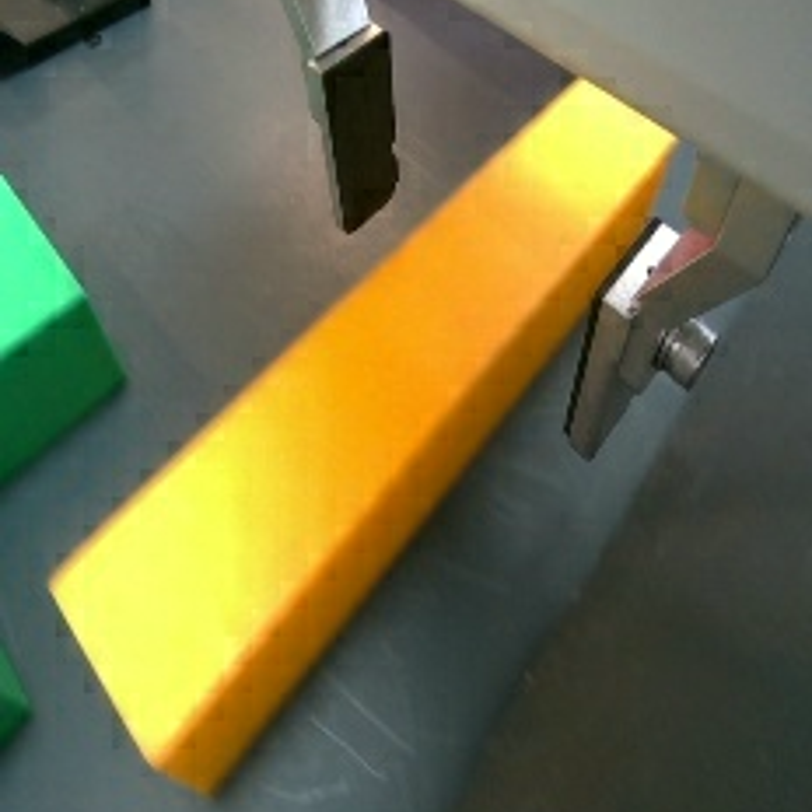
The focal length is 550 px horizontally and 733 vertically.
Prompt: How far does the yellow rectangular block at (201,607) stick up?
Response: 3.7 cm

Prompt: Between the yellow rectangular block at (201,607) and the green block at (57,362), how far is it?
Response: 8.1 cm

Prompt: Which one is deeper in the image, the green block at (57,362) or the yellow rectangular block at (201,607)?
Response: the green block

